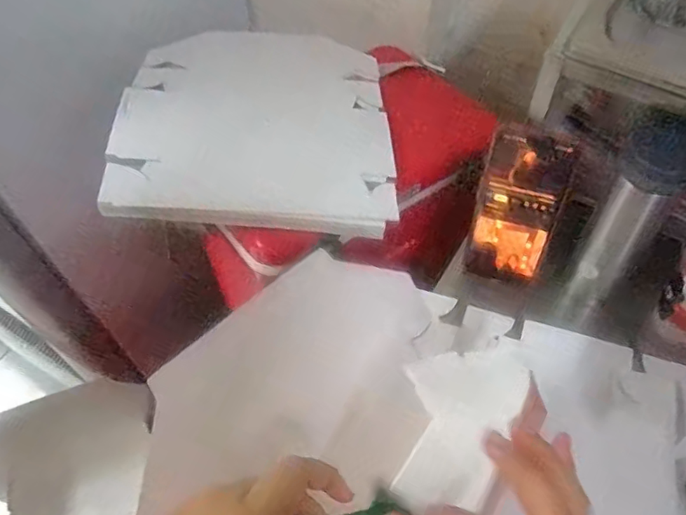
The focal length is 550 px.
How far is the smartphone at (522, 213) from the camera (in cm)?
52.9
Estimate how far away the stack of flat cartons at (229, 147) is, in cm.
62.9
